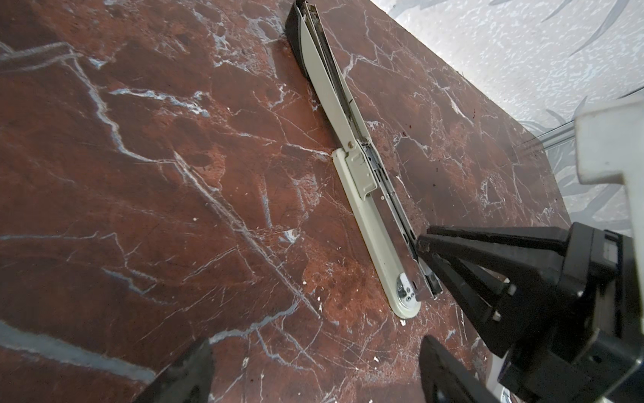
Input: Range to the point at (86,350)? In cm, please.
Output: 11.1 cm
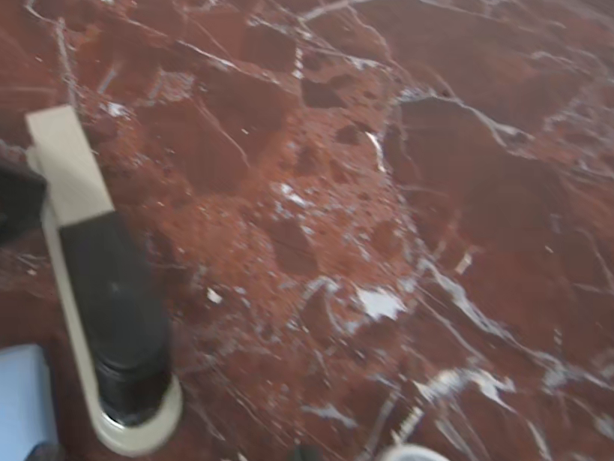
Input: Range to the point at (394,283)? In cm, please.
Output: 26.9 cm
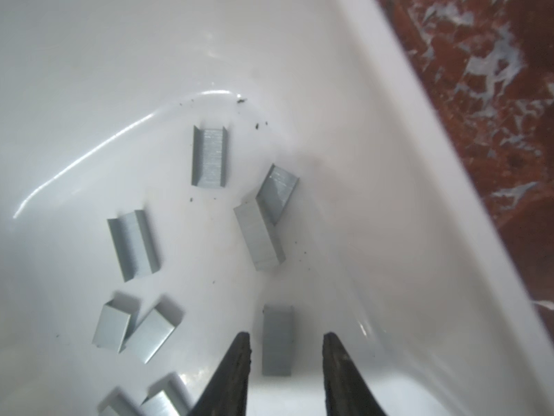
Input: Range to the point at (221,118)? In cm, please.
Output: 10.2 cm
